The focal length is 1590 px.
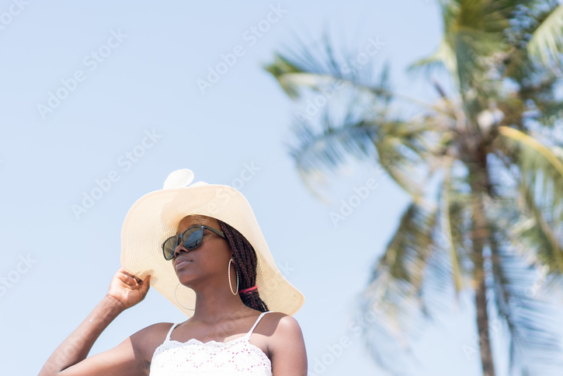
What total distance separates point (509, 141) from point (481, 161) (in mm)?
751

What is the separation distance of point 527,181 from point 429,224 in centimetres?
167

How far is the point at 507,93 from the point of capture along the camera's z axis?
2430 cm

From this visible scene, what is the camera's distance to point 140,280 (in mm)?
7588

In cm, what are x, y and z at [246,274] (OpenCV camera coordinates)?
(-16, 39, 712)

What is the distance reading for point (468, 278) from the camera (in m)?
21.5

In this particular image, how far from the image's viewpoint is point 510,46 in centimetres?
2439

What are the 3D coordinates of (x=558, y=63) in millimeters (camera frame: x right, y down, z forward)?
(3968, -1784, 22820)

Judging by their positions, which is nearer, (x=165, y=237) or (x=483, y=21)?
(x=165, y=237)

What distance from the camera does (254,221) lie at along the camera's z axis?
706cm

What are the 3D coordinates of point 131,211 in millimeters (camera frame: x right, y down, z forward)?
(-706, 112, 7505)

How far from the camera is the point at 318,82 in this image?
23.9 meters

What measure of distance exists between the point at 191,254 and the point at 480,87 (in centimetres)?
1641

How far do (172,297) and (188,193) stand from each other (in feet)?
2.66

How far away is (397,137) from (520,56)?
7.51 ft

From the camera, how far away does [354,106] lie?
2381cm

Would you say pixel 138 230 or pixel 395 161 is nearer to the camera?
pixel 138 230

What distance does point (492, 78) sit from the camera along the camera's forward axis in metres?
24.1

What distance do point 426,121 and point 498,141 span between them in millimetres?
1271

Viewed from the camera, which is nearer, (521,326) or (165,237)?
(165,237)

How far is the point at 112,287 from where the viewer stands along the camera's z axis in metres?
7.39
